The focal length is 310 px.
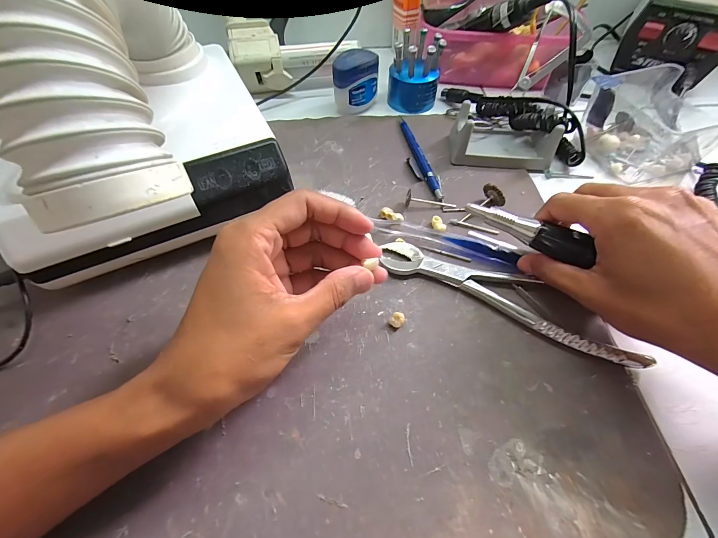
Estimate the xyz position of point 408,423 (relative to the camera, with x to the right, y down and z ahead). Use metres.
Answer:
(0.031, 0.095, 0.192)

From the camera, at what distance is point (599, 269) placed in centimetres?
18.7

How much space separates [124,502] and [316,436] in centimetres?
10.6

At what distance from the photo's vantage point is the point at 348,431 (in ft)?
0.624

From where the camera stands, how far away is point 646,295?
6.43 inches

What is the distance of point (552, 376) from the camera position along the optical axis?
20.6cm

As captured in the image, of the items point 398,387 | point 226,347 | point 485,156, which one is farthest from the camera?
point 485,156

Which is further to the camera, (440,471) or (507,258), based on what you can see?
(507,258)

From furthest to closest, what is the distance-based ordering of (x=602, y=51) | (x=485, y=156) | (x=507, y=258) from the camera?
(x=602, y=51), (x=485, y=156), (x=507, y=258)

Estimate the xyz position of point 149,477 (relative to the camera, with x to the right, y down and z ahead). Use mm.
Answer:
(-118, 117, 177)

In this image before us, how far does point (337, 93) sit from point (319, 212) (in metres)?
0.247

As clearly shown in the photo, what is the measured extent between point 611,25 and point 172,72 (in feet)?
1.928

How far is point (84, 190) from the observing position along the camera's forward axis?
0.119 metres

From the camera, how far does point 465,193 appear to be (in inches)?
11.86

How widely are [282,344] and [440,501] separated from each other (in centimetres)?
12.3

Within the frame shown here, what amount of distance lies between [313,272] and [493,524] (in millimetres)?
172

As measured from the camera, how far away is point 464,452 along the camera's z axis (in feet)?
0.603

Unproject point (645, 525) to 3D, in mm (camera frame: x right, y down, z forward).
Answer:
(150, 134, 164)

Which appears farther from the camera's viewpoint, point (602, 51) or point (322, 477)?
point (602, 51)

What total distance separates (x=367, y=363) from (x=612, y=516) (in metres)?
0.153

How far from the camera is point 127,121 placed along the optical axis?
0.132m

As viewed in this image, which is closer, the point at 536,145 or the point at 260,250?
the point at 260,250

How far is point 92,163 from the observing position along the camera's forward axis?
121 mm
